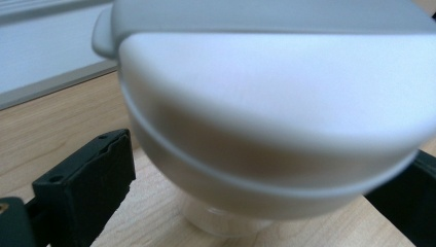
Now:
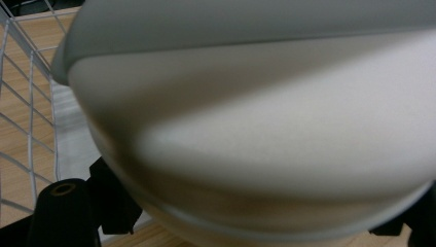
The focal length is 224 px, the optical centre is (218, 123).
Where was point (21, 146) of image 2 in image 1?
out of view
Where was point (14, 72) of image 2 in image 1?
out of view
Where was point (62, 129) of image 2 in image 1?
out of view
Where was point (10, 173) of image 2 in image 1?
out of view
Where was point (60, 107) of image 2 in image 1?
out of view
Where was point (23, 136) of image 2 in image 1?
out of view
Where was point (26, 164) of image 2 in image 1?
out of view
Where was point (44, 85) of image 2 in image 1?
out of view
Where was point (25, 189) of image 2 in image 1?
out of view
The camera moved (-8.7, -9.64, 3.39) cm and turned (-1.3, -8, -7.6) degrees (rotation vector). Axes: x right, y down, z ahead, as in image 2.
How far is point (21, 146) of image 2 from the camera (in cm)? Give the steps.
Same point in image 1: out of view, so can't triangulate
Depth by eye ≈ 17.0 cm
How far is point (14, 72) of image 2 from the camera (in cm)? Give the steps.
Same point in image 1: out of view, so can't triangulate
Depth by eye ≈ 21.0 cm
